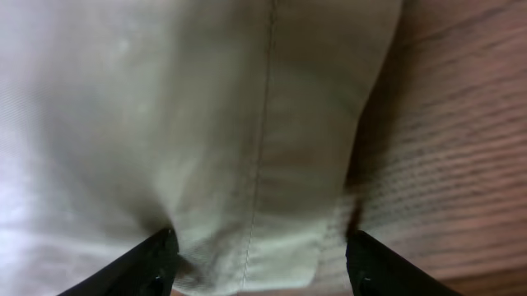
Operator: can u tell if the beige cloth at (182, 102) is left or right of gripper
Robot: Left
